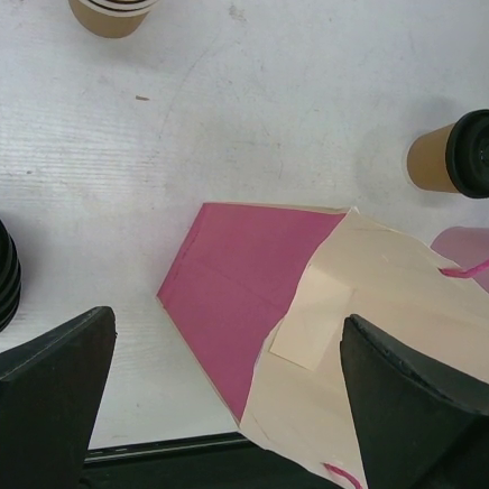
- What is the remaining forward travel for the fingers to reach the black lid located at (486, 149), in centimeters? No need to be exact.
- Around 29 cm forward.
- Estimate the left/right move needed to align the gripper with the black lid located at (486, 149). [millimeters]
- Around 245 mm right.
